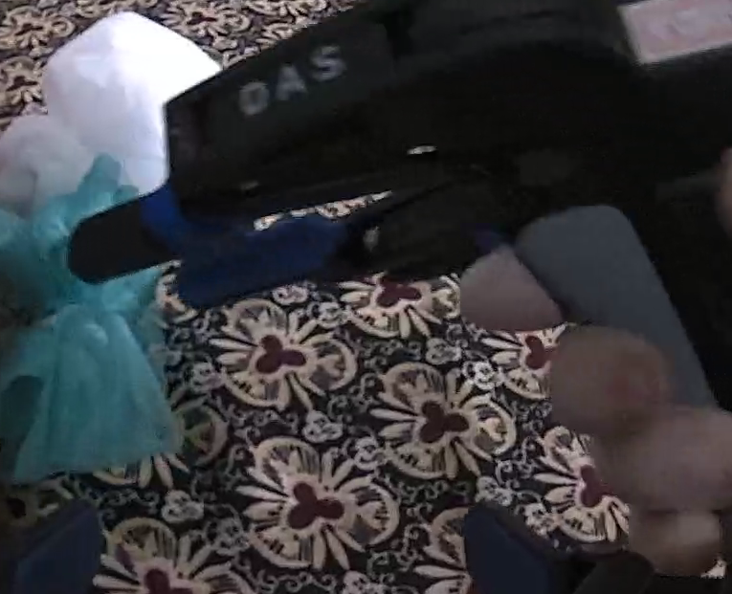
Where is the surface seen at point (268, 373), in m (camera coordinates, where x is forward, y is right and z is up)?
(0.222, -0.031, -0.024)

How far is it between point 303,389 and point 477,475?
0.06 metres

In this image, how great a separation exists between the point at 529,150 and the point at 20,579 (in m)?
0.11

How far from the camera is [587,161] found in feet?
0.41

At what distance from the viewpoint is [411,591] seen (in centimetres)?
18.6

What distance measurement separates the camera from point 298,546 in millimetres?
188

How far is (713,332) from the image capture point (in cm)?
11.9

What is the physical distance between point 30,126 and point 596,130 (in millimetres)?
166

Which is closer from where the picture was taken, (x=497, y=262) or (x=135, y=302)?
(x=497, y=262)

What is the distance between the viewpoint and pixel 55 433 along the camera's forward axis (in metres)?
0.17

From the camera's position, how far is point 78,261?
17.8 cm

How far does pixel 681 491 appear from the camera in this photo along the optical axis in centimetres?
11.7

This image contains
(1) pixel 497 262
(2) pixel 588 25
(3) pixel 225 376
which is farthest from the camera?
(3) pixel 225 376

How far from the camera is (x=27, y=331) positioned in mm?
173

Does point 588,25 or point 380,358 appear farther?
point 380,358

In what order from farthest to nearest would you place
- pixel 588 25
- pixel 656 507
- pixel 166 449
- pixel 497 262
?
pixel 166 449, pixel 497 262, pixel 656 507, pixel 588 25

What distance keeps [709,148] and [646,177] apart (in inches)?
0.54

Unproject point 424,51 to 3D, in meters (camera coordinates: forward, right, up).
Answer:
(0.105, 0.009, 0.038)

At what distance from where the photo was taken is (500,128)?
118mm

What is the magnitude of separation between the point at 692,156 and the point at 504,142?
3.6cm

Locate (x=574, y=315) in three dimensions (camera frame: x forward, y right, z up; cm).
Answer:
(13.4, 4.1, -0.3)

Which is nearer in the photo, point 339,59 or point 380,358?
point 339,59

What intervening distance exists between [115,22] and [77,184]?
6.8 cm
